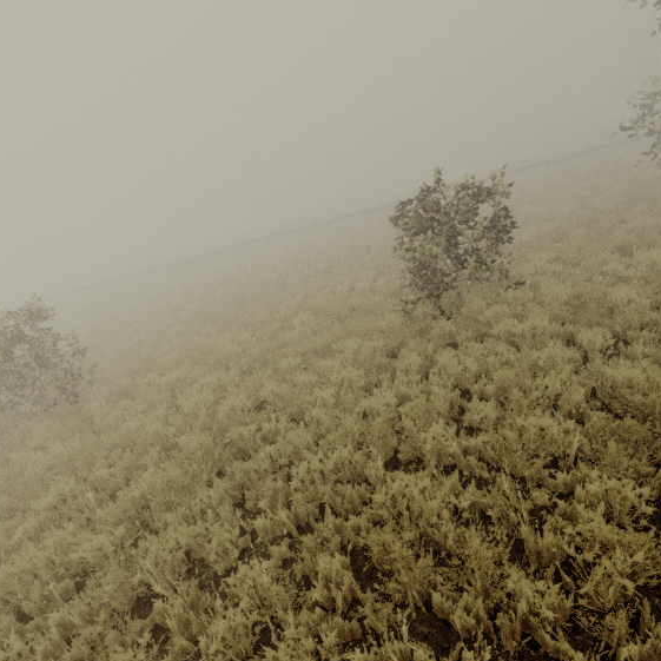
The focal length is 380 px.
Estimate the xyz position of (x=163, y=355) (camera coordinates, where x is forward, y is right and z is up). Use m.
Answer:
(10.89, -4.86, -0.71)

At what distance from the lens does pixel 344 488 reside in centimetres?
464

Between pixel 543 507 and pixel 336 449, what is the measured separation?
105 inches

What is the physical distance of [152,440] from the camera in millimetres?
6459

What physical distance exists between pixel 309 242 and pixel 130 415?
65.2ft

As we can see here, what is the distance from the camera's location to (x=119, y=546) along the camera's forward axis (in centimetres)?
469

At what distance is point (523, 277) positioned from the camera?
31.3ft

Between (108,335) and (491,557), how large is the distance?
50.5ft

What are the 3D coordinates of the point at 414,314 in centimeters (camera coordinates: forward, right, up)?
(876, 194, 39)

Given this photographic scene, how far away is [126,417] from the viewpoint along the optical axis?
8.18 meters

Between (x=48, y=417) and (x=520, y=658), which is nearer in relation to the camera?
(x=520, y=658)

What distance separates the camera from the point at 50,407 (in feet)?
30.6

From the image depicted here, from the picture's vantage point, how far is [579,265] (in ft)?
34.0

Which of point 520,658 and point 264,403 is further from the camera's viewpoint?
point 264,403

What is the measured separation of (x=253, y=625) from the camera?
3760 millimetres

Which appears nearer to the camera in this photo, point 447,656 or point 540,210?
point 447,656

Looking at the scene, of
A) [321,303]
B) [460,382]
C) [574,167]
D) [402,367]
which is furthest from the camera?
[574,167]

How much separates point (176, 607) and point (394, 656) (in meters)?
2.19

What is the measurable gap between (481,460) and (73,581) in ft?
18.0

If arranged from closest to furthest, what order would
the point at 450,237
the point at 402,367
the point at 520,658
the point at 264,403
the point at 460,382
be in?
1. the point at 520,658
2. the point at 460,382
3. the point at 402,367
4. the point at 264,403
5. the point at 450,237

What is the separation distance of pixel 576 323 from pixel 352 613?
6.76 meters
